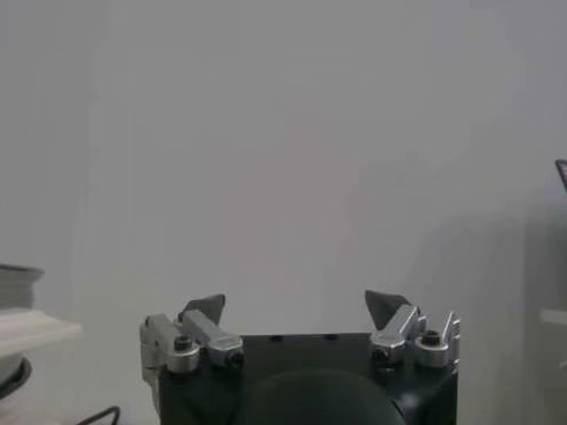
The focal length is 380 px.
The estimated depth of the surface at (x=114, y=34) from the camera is 61cm.
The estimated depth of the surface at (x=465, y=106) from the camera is 67cm.
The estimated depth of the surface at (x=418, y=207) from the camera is 64cm.
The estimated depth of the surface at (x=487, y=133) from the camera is 67cm.
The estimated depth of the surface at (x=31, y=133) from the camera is 58cm.
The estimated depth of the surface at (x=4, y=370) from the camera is 24cm.
